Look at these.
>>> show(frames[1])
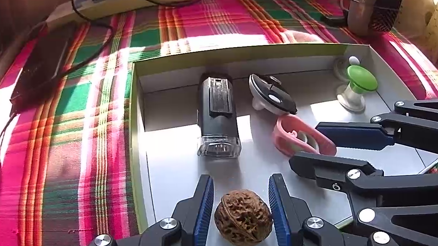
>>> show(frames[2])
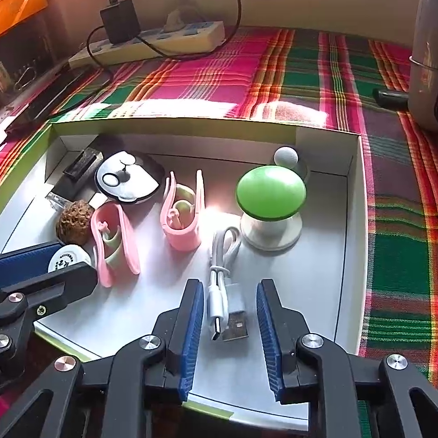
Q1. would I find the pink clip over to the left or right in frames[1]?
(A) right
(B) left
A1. (A)

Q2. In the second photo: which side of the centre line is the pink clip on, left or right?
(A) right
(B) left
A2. (B)

